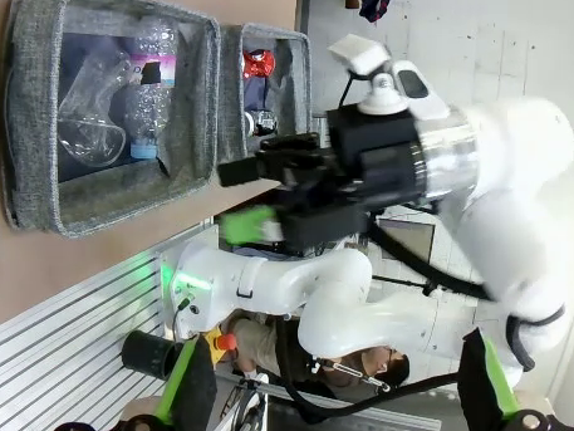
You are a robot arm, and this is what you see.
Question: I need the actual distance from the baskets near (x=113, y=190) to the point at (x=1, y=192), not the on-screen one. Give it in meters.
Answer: 0.162 meters

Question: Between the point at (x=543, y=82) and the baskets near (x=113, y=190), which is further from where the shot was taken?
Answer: The point at (x=543, y=82)

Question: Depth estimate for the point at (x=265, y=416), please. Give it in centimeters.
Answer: 130.9 centimeters

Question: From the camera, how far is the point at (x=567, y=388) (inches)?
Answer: 126.6 inches

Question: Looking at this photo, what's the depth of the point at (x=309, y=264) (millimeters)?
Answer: 907 millimeters

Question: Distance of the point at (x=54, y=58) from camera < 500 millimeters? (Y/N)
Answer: Y

